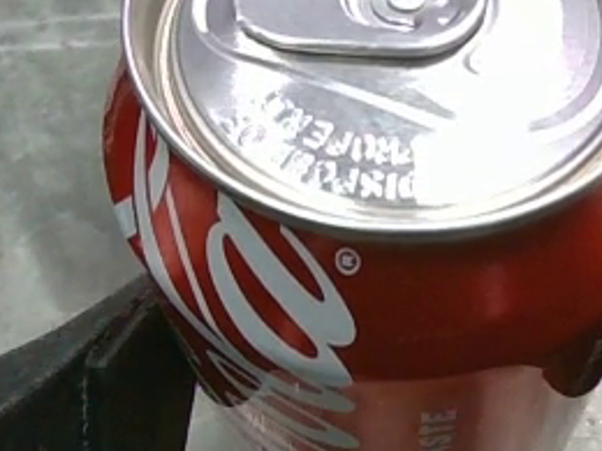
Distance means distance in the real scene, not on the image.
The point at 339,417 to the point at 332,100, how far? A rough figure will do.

3 centimeters.

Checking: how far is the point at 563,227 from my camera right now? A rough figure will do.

8 centimeters.

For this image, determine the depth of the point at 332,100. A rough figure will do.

8 centimeters.

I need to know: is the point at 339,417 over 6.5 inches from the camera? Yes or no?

No.

